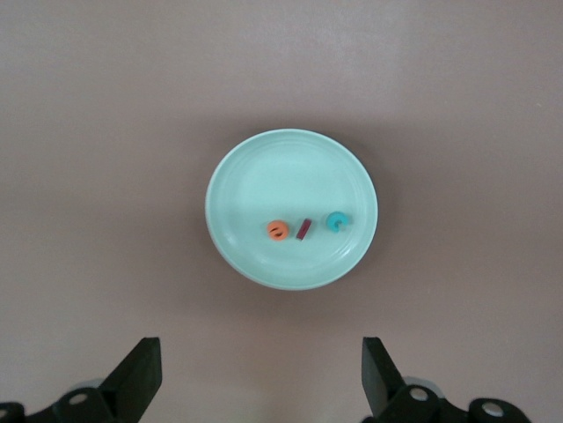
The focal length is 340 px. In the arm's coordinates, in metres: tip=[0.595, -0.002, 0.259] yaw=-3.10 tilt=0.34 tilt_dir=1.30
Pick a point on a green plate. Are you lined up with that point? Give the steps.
Green plate: pixel (288, 175)
Spot straight below the gripper: (297, 179)
Gap right in the picture ≈ -0.011 m
Gap up in the picture ≈ 0.005 m
Picture right, in the arm's axes = (cos(yaw), sin(yaw)) = (cos(-3.10), sin(-3.10)) = (-0.999, -0.042)
Picture up, in the arm's axes = (-sin(yaw), cos(yaw)) = (0.042, -0.999)
Move = gap right × picture right + gap up × picture up = -0.011 × (-0.999, -0.042) + 0.005 × (0.042, -0.999) = (0.011, -0.005) m
Goal = tip + move = (0.595, -0.002) + (0.011, -0.005) = (0.606, -0.007) m
Length of the move = √(0.011² + (-0.005)²) = 0.012 m
Lined up (within 0.02 m)? 0.012 < 0.02, so yes
